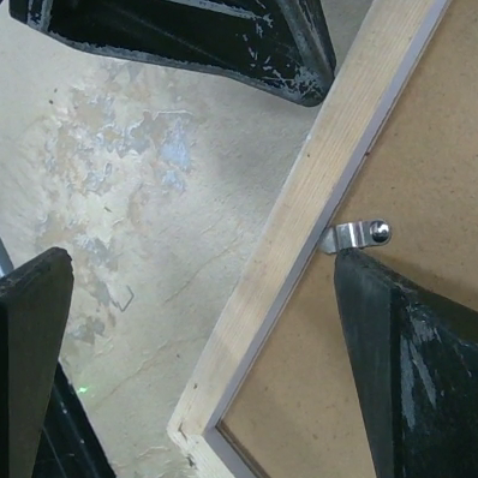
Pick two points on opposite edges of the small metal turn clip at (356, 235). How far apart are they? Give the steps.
Physical size ≈ 2.1 cm
Edges: (320, 242), (389, 229)
Size in pixels = sqrt((389 - 320)^2 + (242 - 229)^2) = 70 px
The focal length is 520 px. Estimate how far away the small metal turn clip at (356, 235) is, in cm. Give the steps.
Distance from the camera = focal length * physical size / size in pixels = 520 * 2.1 / 70 = 15.6 cm
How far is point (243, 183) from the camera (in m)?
0.19
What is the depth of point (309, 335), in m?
0.16
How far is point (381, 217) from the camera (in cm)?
14.6
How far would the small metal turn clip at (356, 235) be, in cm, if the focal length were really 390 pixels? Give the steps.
Distance from the camera = focal length * physical size / size in pixels = 390 * 2.1 / 70 = 11.7 cm
